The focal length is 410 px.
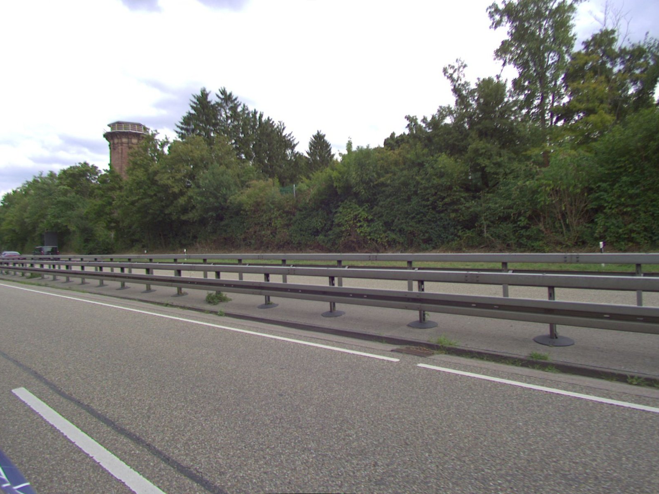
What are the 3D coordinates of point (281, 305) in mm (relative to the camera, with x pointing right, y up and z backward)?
(-1107, -1321, -9479)

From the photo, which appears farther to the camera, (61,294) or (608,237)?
(608,237)

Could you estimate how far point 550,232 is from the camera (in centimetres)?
2126

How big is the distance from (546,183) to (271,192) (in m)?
22.5

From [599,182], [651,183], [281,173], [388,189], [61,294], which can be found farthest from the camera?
[281,173]

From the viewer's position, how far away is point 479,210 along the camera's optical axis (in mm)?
23448

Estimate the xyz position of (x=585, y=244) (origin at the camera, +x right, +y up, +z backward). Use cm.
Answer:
(1241, 13, -2044)

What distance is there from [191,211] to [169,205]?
7.58 ft

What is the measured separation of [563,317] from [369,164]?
2431 centimetres

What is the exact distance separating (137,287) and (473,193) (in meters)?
19.8

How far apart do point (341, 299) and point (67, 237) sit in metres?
81.7

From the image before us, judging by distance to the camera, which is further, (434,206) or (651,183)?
(434,206)

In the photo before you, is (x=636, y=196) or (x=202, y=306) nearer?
(x=202, y=306)

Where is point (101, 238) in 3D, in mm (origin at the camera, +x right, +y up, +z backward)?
(-37978, 1286, -67160)

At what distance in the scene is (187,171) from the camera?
135ft

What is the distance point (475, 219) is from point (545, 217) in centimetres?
372

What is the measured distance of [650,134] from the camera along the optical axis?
18.4 m

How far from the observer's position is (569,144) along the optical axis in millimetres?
20638

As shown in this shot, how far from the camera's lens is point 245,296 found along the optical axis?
11216 mm

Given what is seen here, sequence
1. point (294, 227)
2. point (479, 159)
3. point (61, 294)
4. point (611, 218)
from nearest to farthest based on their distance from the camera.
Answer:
point (61, 294) → point (611, 218) → point (479, 159) → point (294, 227)

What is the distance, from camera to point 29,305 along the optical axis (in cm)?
1124

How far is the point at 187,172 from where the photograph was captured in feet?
135

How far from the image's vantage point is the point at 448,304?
649 cm
